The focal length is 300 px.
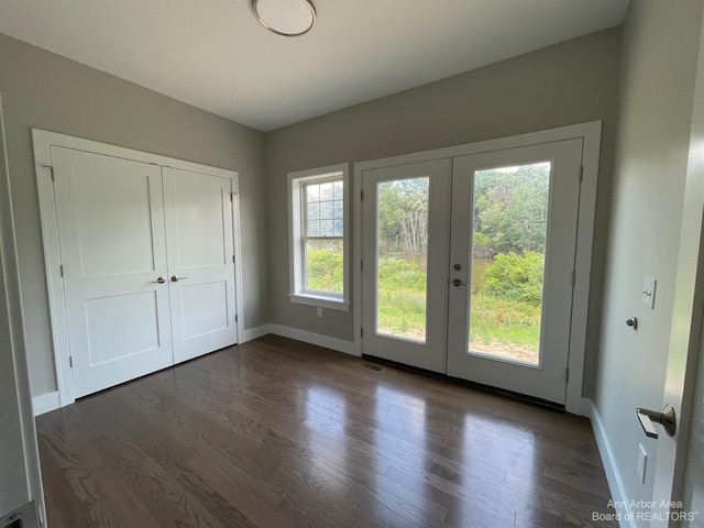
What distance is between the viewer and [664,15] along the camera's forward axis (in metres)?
1.23

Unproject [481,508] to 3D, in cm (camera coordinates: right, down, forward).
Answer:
(63, 118, 146)

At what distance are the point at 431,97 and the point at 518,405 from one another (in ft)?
8.59

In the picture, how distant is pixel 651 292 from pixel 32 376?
379cm

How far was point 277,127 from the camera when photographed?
11.9 feet

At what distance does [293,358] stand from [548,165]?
287cm

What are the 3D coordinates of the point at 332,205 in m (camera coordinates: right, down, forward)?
(-0.22, -0.68, 3.47)

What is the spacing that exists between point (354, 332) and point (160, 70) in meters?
2.92

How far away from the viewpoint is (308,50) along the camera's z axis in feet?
7.16

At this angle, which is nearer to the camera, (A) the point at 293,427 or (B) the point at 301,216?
(A) the point at 293,427

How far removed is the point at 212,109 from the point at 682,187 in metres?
3.59

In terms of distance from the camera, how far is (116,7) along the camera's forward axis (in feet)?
5.87

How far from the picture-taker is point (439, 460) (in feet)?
5.79

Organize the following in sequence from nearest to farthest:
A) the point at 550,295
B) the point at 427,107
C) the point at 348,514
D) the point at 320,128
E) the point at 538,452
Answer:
the point at 348,514, the point at 538,452, the point at 550,295, the point at 427,107, the point at 320,128

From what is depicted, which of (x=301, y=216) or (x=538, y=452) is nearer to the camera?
(x=538, y=452)

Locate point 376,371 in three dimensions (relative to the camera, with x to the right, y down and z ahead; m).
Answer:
(0.24, 1.04, 2.92)

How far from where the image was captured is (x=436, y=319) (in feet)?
8.96

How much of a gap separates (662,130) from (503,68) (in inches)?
56.7

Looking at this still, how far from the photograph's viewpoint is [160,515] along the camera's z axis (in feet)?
4.73

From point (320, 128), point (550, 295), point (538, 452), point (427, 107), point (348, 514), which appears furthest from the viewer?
point (320, 128)

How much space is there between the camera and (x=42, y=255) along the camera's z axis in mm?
2207

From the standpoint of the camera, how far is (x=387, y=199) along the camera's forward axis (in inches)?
116

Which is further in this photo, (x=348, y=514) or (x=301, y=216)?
(x=301, y=216)
